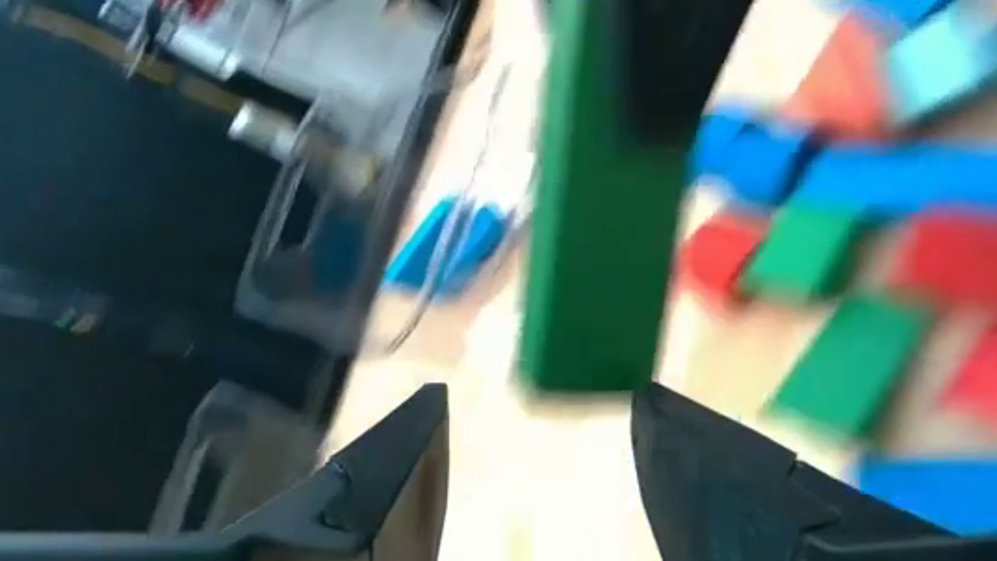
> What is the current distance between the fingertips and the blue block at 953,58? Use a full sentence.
The distance from the fingertips to the blue block at 953,58 is 0.211 metres.
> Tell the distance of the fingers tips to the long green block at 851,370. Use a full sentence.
The Euclidean distance from the gripper fingertips to the long green block at 851,370 is 0.148 metres.
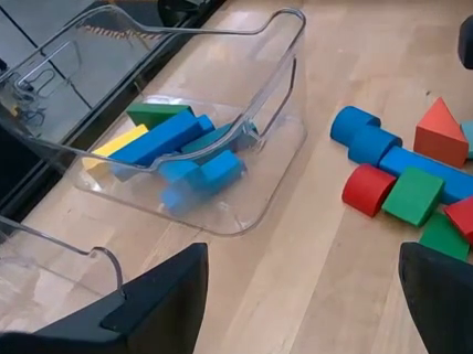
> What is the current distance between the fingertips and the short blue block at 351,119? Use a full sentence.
The distance from the fingertips to the short blue block at 351,119 is 0.230 metres.
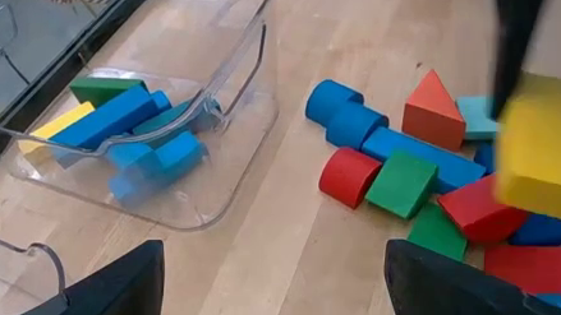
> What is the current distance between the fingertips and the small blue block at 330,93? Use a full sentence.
The distance from the fingertips to the small blue block at 330,93 is 0.232 metres.
